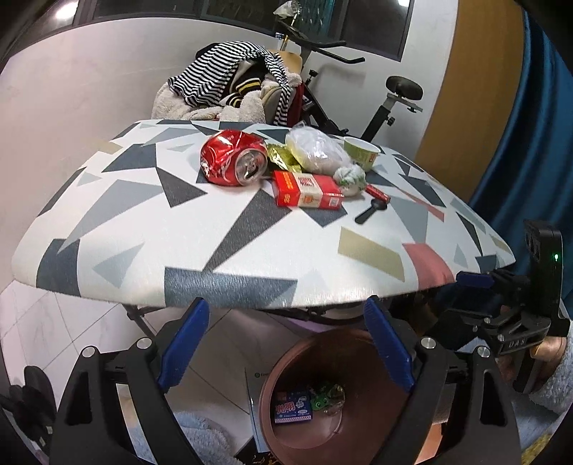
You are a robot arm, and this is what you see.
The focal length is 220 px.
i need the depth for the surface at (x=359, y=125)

About 126.0 cm.

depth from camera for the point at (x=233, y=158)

About 26.4 cm.

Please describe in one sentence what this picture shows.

The picture shows a table with a geometric pattern on which assorted packaging and small items are gathered, with a round bin beneath it, an exercise bike behind it and black gripper parts in the foreground.

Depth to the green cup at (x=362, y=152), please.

About 40.6 cm.

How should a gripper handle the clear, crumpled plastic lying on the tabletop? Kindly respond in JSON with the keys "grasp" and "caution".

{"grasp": "Pinch a raised fold of the plastic gently from above and lift it slowly.", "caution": "The material appears thin and flexible, so it may slip, tear or drag against neighbouring items."}

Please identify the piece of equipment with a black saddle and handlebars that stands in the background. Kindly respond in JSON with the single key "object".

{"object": "exercise bike"}

